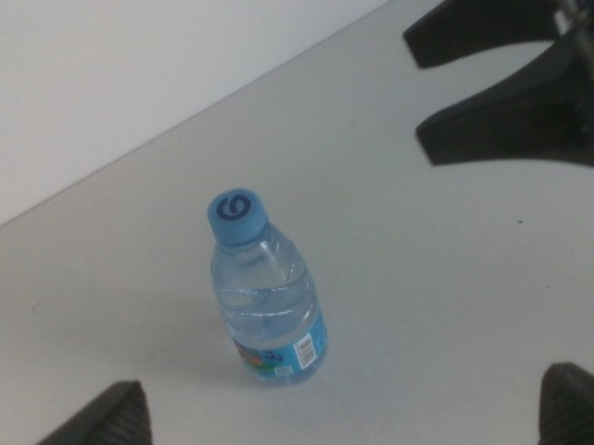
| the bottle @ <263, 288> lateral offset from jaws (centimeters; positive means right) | -4.3 |
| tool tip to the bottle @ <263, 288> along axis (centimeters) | 24.3 |
